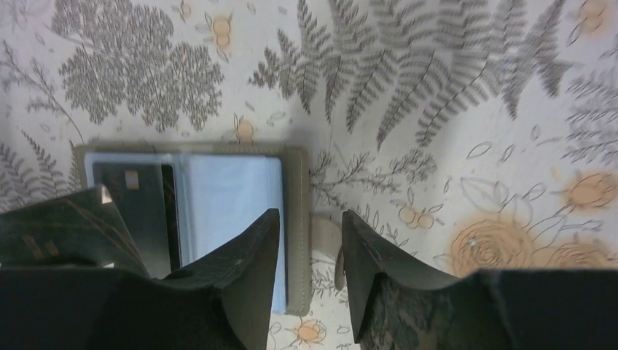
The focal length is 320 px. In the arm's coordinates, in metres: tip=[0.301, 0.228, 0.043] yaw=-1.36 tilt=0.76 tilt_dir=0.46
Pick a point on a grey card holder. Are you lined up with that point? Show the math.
Grey card holder: at (292, 157)
Spot straight below the gripper: (325, 201)
Offset right in the picture ≈ -0.019 m
Offset up in the picture ≈ 0.026 m
Picture right, in the arm's axes = (cos(yaw), sin(yaw)) = (cos(-1.36), sin(-1.36)) = (0.209, -0.978)
Picture up, in the arm's axes = (-sin(yaw), cos(yaw)) = (0.978, 0.209)
Move = offset right * picture right + offset up * picture up = -0.019 * (0.209, -0.978) + 0.026 * (0.978, 0.209) = (0.021, 0.024) m
New position = tip + move = (0.301, 0.228) + (0.021, 0.024) = (0.322, 0.252) m
Distance to move = sqrt(0.021^2 + 0.024^2) = 0.032 m
Lined up (within 0.02 m)? 0.032 >= 0.02, so no
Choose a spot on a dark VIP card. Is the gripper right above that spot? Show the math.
Dark VIP card: at (132, 181)
Spot straight below the gripper: (325, 201)
Offset right in the picture ≈ -0.119 m
Offset up in the picture ≈ 0.010 m
Picture right, in the arm's axes = (cos(yaw), sin(yaw)) = (cos(-1.36), sin(-1.36)) = (0.209, -0.978)
Picture up, in the arm's axes = (-sin(yaw), cos(yaw)) = (0.978, 0.209)
Move = offset right * picture right + offset up * picture up = -0.119 * (0.209, -0.978) + 0.010 * (0.978, 0.209) = (-0.015, 0.118) m
New position = tip + move = (0.301, 0.228) + (-0.015, 0.118) = (0.286, 0.346) m
Distance to move = sqrt((-0.015)^2 + 0.118^2) = 0.119 m
Lined up (within 0.02 m)? 0.119 >= 0.02, so no
